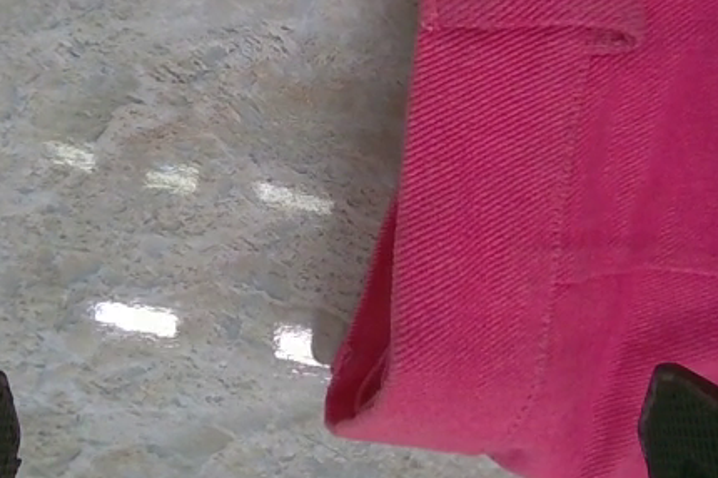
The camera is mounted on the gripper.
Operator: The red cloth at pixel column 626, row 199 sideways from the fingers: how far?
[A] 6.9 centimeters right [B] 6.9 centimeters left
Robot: [A] 6.9 centimeters right
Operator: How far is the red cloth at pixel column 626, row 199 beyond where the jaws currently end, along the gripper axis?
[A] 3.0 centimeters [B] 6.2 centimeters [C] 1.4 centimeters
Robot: [B] 6.2 centimeters
